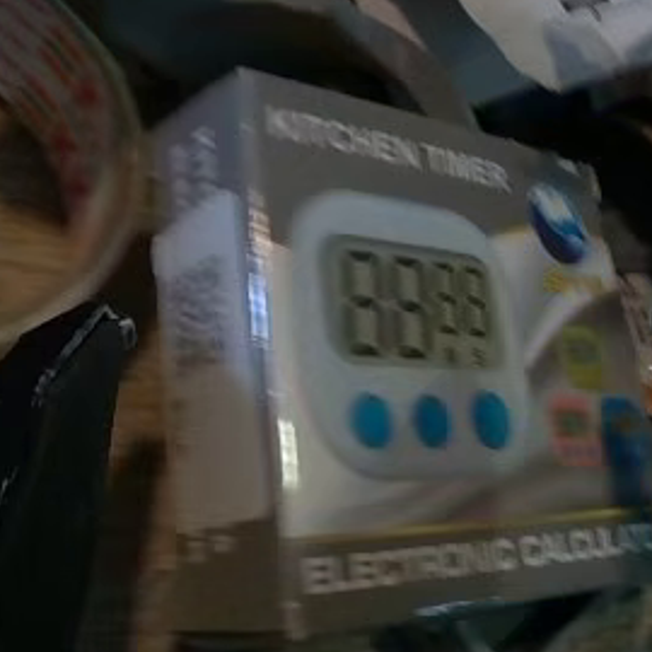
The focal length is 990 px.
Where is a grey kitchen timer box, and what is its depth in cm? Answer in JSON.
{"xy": [414, 368], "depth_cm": 13.7}
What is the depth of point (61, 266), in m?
0.16
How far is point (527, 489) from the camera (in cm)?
14.2
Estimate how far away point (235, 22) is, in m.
0.19
